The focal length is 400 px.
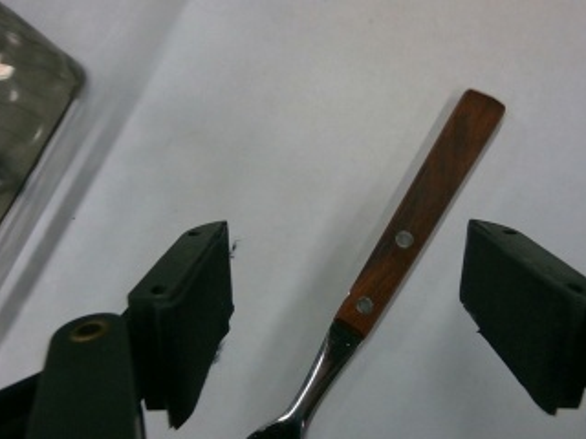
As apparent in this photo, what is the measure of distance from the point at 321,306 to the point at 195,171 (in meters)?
0.073

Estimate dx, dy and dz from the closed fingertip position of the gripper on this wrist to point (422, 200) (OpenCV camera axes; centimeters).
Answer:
(2.9, -1.4, 2.5)

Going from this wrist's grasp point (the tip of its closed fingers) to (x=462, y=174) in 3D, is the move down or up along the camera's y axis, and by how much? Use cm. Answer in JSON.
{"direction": "up", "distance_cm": 2.3}

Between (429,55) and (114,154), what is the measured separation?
0.438 feet

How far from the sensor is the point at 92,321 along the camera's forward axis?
69 millimetres

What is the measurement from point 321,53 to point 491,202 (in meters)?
0.088

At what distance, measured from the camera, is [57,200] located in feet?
0.559

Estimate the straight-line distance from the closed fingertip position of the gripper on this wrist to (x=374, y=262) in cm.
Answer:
2.9

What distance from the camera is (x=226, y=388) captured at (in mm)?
150

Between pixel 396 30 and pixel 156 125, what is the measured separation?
10.5 cm

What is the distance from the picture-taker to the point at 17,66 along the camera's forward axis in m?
0.145

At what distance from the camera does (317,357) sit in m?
0.143

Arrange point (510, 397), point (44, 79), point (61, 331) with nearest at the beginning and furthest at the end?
point (61, 331) < point (510, 397) < point (44, 79)

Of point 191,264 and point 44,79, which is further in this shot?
point 44,79

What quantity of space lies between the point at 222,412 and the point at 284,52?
14.3cm

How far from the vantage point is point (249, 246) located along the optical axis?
0.155 m

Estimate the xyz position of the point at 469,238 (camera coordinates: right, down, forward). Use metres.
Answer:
(0.044, 0.005, 0.097)

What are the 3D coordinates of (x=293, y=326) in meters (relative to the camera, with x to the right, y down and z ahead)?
(0.001, 0.040, 0.148)

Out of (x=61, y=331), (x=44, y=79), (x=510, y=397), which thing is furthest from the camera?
(x=44, y=79)

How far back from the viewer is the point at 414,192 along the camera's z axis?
13.9 centimetres

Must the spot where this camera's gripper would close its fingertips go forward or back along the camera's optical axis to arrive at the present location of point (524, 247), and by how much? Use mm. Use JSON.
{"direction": "back", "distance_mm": 30}

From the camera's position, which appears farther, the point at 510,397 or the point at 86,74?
the point at 86,74

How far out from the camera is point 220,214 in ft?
0.519

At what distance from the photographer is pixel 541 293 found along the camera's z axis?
2.76 inches

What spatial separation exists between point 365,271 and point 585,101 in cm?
10.4

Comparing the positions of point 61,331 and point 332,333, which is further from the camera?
point 332,333

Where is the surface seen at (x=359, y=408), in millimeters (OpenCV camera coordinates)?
(24, 68, 141)
